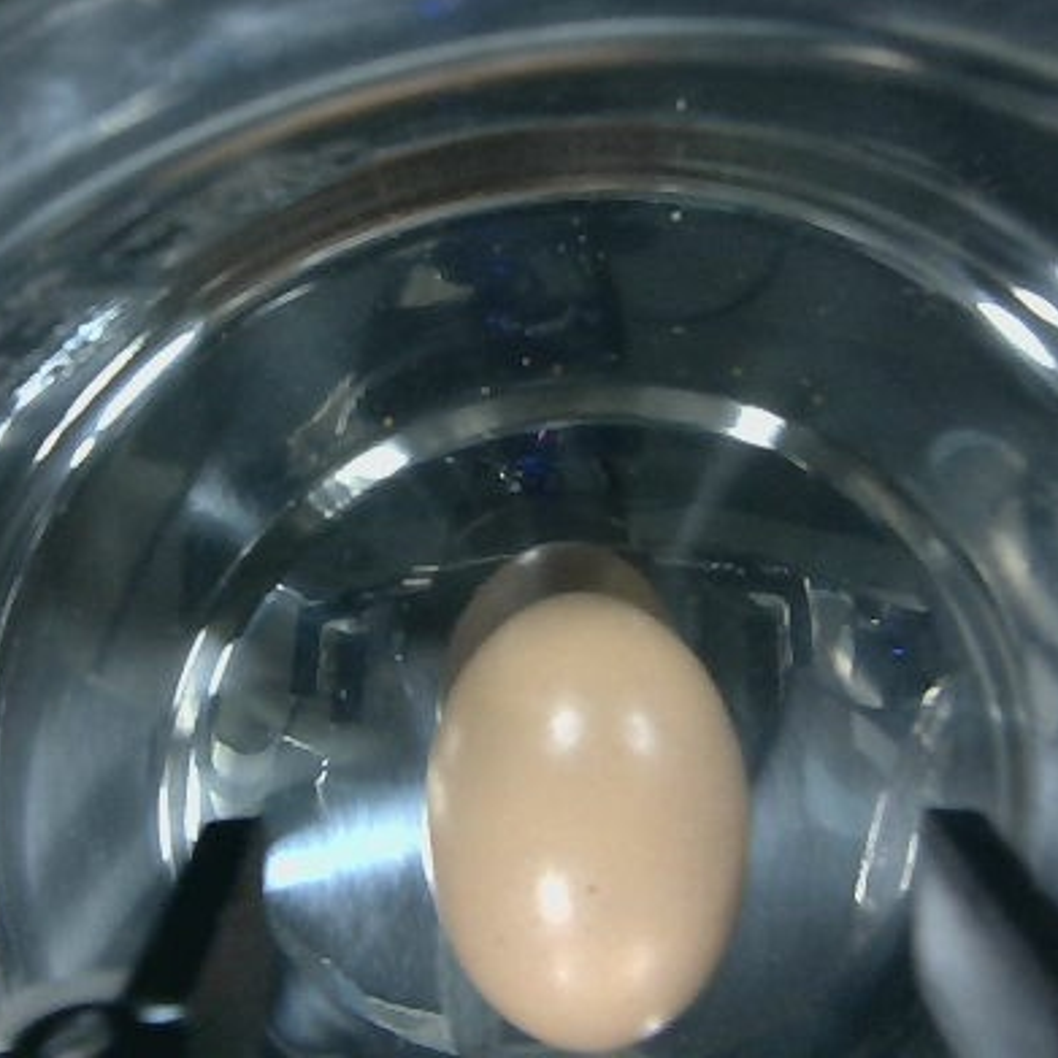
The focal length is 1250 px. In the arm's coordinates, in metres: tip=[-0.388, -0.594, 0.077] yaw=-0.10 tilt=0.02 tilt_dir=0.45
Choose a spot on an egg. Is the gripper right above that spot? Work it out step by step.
Egg: at (585, 772)
Where the gripper would land: (585, 862)
Offset right in the picture: about 0.000 m
Offset up in the picture: about 0.013 m
Picture right, in the arm's axes = (cos(yaw), sin(yaw)) = (cos(-0.10), sin(-0.10)) = (0.995, -0.100)
Picture up, in the arm's axes = (-sin(yaw), cos(yaw)) = (0.100, 0.995)
Move = offset right * picture right + offset up * picture up = 0.000 * (0.995, -0.100) + 0.013 * (0.100, 0.995) = (0.001, 0.013) m
Goal = tip + move = (-0.388, -0.594) + (0.001, 0.013) = (-0.387, -0.581) m
Length of the move = sqrt(0.001^2 + 0.013^2) = 0.013 m
Lined up (within 0.02 m)? 0.013 < 0.02, so yes
